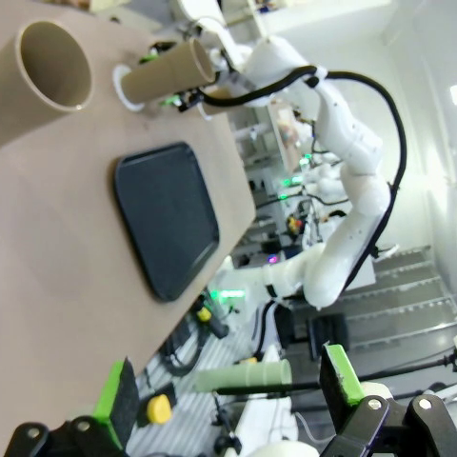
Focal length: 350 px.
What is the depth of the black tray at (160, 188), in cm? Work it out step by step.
Actual size ≈ 26.0 cm
Opposite edges: (147, 151), (191, 281)
Apparent size = sqrt((191 - 147)^2 + (281 - 151)^2) = 137 px
Depth = focal length * actual size / apparent size = 350 * 26.0 / 137 = 66.4 cm
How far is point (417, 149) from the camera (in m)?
4.01
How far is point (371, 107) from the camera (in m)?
4.10
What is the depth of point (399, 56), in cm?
372.4
